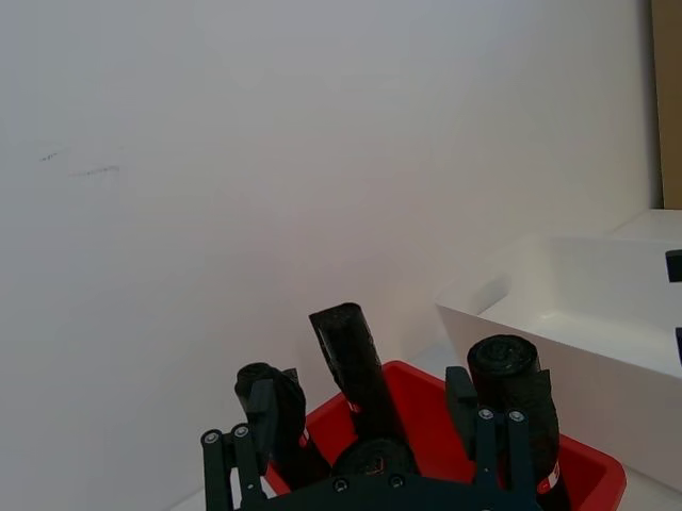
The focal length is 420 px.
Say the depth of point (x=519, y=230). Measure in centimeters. Approximately 64.6 centimeters
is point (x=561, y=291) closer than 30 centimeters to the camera No
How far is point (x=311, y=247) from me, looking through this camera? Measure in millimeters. Approximately 489 millimeters
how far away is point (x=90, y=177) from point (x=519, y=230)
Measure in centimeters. Approximately 57.1 centimeters
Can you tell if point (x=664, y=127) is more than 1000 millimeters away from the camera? No
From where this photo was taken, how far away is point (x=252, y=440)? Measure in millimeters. Approximately 148 millimeters
